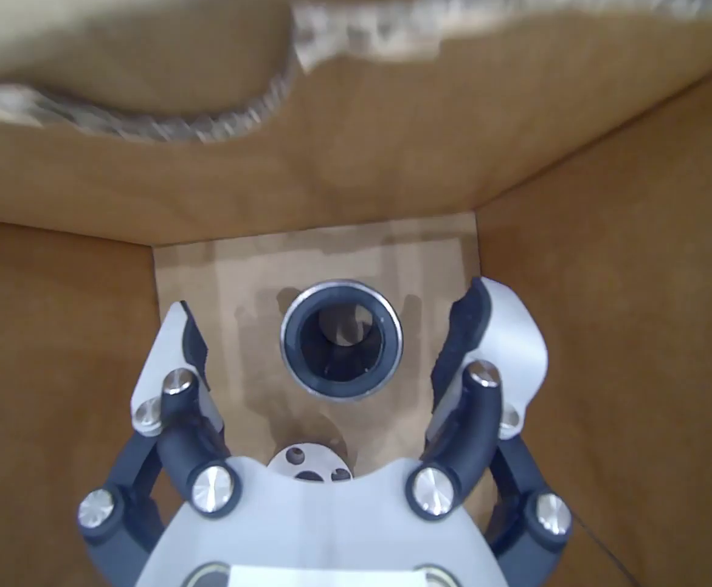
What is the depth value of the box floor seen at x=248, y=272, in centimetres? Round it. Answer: 19 centimetres
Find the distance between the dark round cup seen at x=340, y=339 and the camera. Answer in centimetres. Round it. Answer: 17 centimetres
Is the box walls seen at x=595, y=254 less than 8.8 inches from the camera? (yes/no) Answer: yes
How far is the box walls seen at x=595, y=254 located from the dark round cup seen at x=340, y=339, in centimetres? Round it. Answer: 13 centimetres
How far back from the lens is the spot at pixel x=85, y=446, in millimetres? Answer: 128 millimetres
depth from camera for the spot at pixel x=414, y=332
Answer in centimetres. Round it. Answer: 19 centimetres
